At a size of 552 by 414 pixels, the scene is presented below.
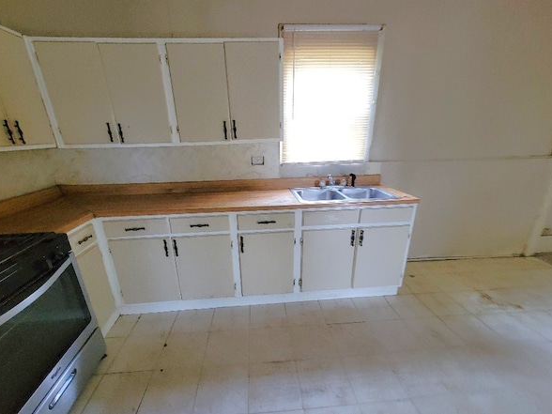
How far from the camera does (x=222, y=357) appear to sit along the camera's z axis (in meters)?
1.69

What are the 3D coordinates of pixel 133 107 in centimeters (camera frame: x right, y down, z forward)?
(-112, -78, 186)

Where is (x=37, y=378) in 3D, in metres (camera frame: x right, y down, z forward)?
(-1.12, 0.80, 1.10)

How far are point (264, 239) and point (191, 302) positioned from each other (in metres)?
0.87

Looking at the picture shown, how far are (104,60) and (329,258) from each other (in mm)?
2337

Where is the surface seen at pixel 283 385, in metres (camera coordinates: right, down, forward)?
(0.04, 1.11, 1.50)

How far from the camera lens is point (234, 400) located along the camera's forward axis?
1420mm

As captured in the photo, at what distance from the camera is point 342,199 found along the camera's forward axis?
2.18 m

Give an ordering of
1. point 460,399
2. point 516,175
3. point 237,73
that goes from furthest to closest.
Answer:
point 516,175, point 237,73, point 460,399

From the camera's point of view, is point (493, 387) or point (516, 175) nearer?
point (493, 387)

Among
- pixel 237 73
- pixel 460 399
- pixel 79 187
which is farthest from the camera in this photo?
pixel 79 187

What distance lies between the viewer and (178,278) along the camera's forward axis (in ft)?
6.58

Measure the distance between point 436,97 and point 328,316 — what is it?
2279 mm

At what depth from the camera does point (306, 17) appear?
2.01 meters

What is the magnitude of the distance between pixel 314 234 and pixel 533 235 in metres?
2.80

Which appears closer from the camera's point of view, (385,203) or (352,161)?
(385,203)

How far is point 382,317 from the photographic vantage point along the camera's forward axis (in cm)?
203

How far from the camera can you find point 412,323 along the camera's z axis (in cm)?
197

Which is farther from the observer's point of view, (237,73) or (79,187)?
(79,187)

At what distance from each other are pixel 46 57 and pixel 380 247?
296cm

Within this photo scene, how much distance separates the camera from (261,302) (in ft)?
7.20

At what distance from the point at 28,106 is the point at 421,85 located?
3192mm

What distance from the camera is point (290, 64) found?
212cm
